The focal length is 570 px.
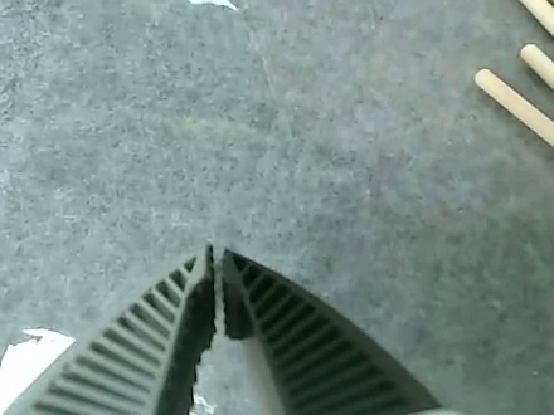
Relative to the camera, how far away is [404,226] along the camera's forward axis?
18.4 centimetres

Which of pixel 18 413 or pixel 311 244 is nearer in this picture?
pixel 18 413

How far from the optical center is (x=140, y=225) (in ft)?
0.621

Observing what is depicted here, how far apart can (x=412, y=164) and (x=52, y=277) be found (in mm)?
125

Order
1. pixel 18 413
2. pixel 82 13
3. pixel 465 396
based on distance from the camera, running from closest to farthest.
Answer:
pixel 18 413 < pixel 465 396 < pixel 82 13

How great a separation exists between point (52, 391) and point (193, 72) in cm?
12.9

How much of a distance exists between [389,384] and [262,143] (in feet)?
0.368

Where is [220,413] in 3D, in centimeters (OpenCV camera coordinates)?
(-1.7, 6.3, 17.9)

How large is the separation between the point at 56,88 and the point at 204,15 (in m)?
0.059

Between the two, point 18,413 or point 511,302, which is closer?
point 18,413

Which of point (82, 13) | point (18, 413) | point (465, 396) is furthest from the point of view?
point (82, 13)

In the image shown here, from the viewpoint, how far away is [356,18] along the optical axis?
194mm

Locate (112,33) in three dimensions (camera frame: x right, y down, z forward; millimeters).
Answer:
(-59, -63, 199)

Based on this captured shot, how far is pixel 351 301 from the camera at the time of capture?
18.2 centimetres

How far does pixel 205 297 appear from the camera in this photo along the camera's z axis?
0.122 meters

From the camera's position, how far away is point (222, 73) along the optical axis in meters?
0.195

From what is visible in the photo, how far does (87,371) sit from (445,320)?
0.389 ft

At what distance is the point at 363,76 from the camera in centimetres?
19.1

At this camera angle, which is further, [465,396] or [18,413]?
[465,396]

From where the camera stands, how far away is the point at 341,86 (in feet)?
0.628

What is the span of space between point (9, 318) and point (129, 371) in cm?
11.3

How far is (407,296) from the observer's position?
18.1 centimetres

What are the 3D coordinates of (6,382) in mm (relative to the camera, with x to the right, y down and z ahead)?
(-87, 56, 185)
